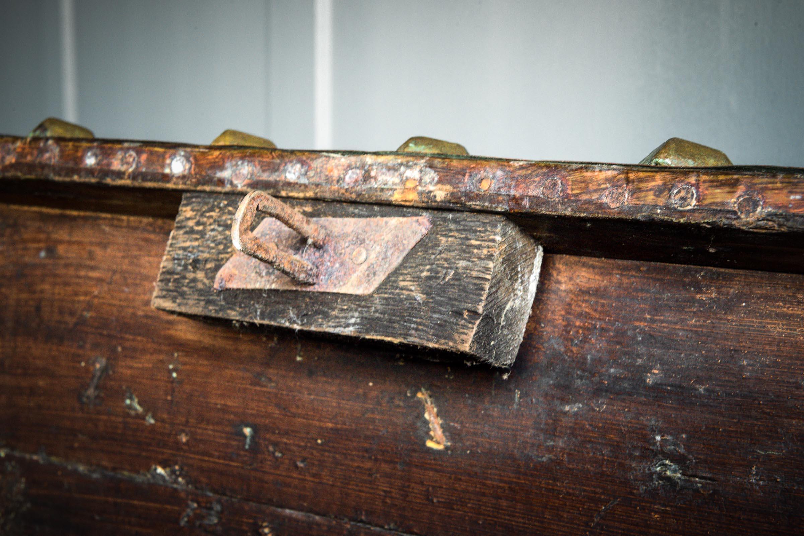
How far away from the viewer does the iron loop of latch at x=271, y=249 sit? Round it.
37 centimetres
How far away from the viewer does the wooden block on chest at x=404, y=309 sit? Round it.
38 centimetres
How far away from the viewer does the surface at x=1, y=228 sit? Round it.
57 centimetres
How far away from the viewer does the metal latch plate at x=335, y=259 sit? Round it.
40 centimetres
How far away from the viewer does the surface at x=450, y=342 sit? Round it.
37 centimetres
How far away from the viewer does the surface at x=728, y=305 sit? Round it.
39 centimetres
